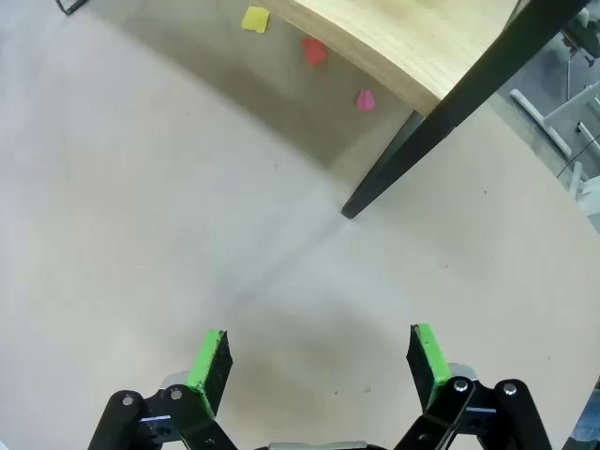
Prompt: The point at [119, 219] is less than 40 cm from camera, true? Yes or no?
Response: Yes

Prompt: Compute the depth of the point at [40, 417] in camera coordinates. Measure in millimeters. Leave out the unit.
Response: 232

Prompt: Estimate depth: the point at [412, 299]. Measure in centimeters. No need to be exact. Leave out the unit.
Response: 25

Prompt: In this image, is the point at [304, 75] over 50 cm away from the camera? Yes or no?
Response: No

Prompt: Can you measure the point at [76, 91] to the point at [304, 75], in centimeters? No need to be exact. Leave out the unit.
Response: 23

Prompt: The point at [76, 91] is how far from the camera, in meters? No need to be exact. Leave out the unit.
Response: 0.28

